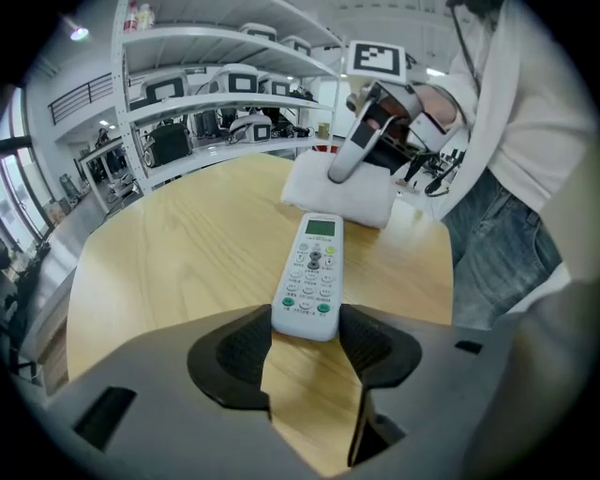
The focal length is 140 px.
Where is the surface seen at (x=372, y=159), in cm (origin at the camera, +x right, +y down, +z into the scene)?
(9.8, -11.1, 17.4)

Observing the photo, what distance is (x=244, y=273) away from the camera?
0.132 m

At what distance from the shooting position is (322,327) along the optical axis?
3.23 inches

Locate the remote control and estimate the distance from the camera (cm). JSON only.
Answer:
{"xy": [310, 275], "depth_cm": 10.6}

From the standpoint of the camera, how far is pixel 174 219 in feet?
0.600

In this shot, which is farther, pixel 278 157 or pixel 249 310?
pixel 278 157

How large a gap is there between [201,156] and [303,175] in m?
1.017

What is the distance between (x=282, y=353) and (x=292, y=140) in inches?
67.11

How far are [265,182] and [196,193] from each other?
0.145 m

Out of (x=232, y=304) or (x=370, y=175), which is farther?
(x=370, y=175)

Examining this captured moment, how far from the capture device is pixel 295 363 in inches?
3.16

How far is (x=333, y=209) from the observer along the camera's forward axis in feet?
0.596

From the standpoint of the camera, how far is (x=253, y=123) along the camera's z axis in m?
0.949

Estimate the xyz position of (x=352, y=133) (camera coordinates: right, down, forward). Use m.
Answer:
(0.056, -0.120, 0.136)

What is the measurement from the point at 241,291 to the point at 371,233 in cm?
16.8

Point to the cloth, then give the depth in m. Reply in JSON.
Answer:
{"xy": [337, 192], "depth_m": 0.177}

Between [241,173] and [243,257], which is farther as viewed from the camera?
[241,173]

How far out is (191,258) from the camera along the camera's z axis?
138 mm

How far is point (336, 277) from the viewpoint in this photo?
10.4cm
